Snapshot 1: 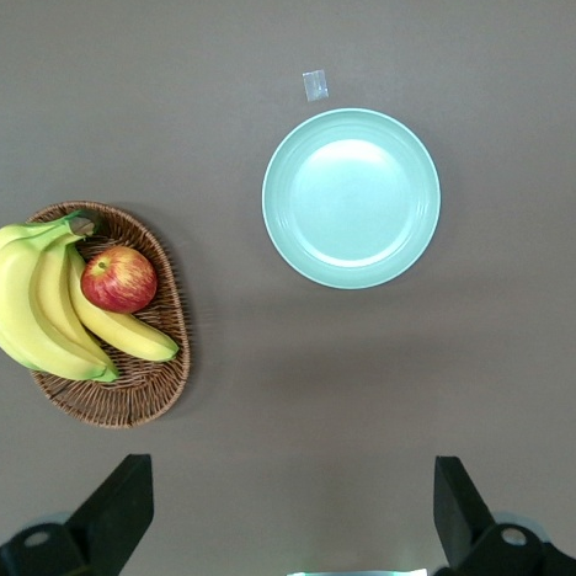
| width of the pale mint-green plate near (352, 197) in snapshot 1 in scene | 19.8 centimeters |
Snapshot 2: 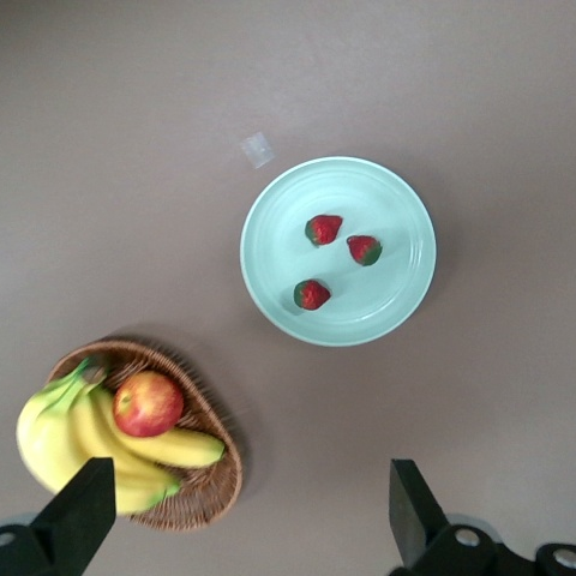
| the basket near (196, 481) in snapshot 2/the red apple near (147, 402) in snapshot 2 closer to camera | the red apple |
